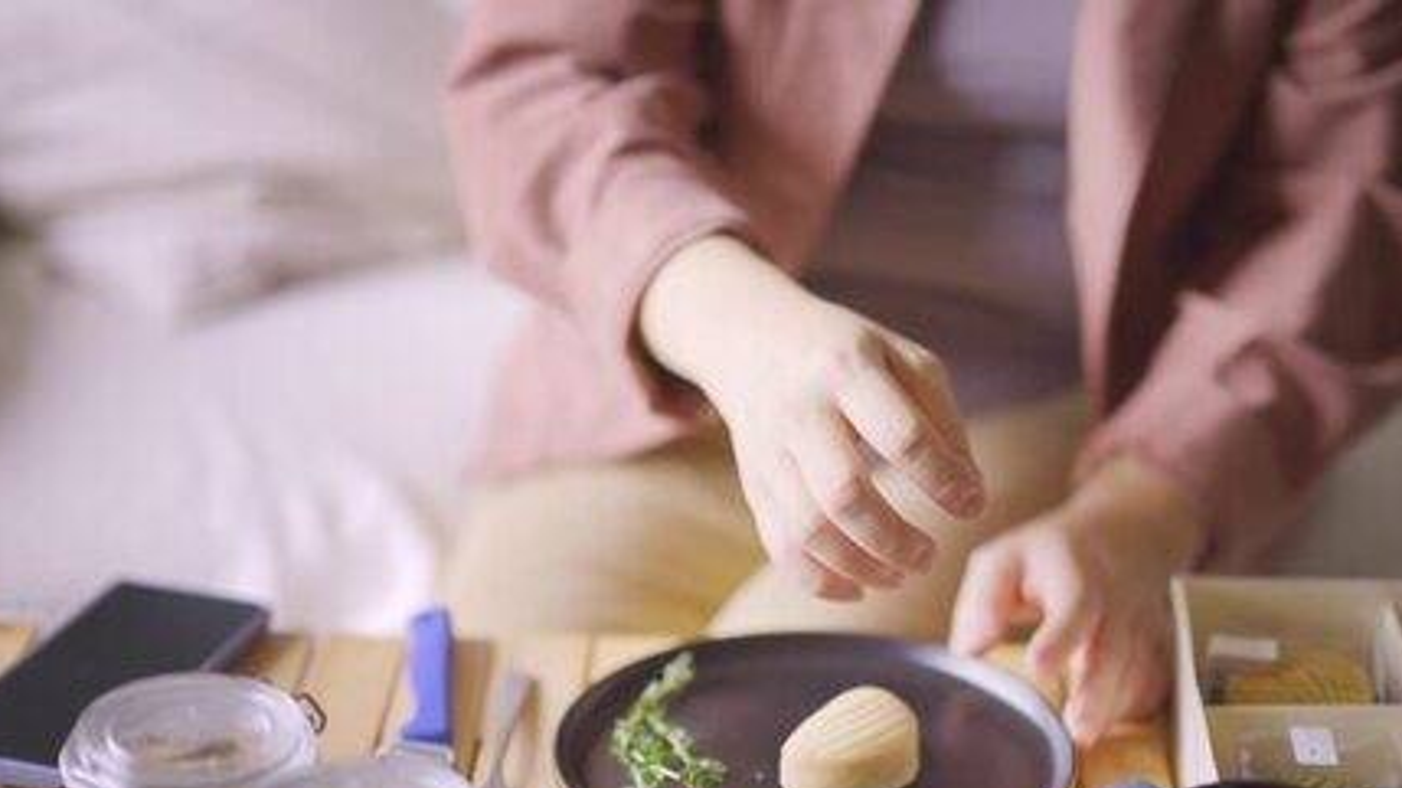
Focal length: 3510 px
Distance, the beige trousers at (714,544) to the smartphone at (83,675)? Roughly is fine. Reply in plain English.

I'd say 1 foot.

